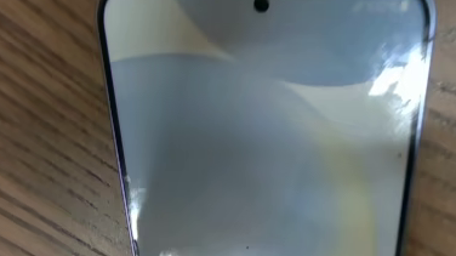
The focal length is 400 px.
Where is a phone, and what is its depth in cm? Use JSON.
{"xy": [267, 72], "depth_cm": 9.2}
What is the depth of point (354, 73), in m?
0.091
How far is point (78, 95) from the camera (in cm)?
10.2
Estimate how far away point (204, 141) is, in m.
0.099
